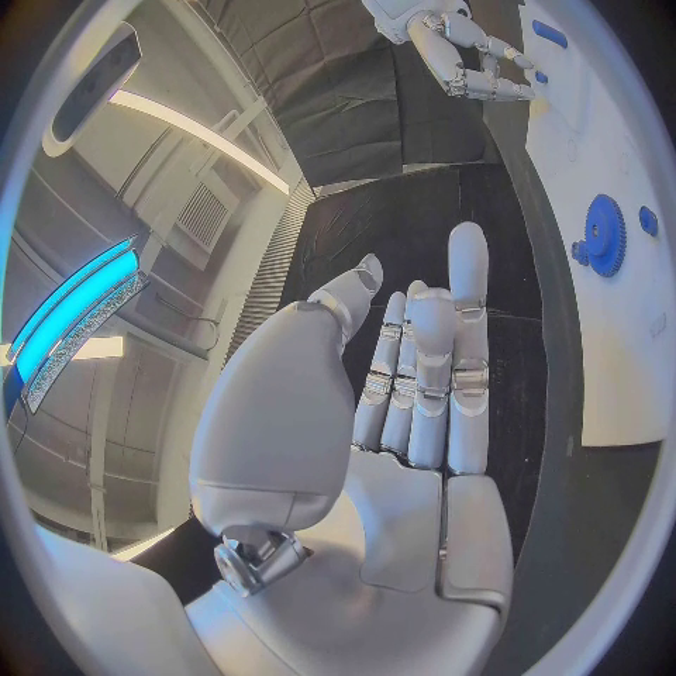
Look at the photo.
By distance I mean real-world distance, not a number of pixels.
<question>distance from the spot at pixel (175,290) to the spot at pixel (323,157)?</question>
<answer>The distance separating the spot at pixel (175,290) and the spot at pixel (323,157) is roughly 179 cm.</answer>
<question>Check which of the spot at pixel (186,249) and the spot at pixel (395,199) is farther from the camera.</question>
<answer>Of the spot at pixel (186,249) and the spot at pixel (395,199), the more distant from the viewpoint is the spot at pixel (186,249).</answer>
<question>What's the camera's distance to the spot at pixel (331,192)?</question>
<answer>From the lens, the spot at pixel (331,192) is about 140 cm away.</answer>
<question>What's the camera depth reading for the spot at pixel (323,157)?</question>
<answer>From the viewpoint of this photo, the spot at pixel (323,157) is 107 cm away.</answer>
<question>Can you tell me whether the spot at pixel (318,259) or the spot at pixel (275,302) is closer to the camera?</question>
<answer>The spot at pixel (318,259) and the spot at pixel (275,302) differ in depth, and the closer of them is the spot at pixel (318,259).</answer>
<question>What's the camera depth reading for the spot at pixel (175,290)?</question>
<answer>The estimated depth of the spot at pixel (175,290) from the camera is 154 cm.</answer>
